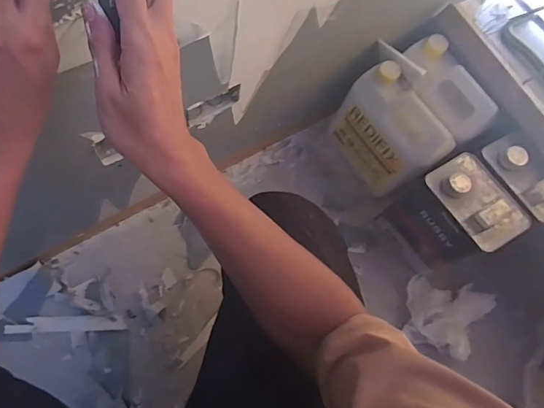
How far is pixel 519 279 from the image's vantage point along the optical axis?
0.953 metres

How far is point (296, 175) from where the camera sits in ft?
3.297

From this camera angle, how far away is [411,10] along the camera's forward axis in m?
0.801

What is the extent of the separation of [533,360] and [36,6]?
1.027 m

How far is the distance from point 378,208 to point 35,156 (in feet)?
2.333

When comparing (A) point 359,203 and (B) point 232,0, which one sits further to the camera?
(A) point 359,203

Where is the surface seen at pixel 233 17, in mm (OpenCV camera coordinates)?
(-50, -231, 515)

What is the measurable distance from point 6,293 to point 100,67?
0.725 m

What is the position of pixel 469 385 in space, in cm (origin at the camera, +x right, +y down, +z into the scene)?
(14.0, 13.2, 35.4)

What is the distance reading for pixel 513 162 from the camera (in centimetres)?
79.4

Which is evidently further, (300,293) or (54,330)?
(54,330)

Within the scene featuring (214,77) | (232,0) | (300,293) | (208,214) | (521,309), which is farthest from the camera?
(521,309)

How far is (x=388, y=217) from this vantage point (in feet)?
3.126

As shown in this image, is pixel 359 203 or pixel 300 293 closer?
pixel 300 293

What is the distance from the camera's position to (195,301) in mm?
888

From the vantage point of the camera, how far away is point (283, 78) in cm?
75.3

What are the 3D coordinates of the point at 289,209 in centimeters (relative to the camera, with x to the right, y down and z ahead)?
(2.0, 0.7, 61.8)

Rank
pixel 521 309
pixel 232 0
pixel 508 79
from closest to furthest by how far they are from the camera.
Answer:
pixel 232 0 < pixel 508 79 < pixel 521 309

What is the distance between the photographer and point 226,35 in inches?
20.99

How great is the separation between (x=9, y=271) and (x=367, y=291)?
2.440 ft

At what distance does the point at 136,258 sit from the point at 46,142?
0.314 metres

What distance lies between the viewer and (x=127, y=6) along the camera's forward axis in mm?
279

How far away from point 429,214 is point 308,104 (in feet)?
1.026
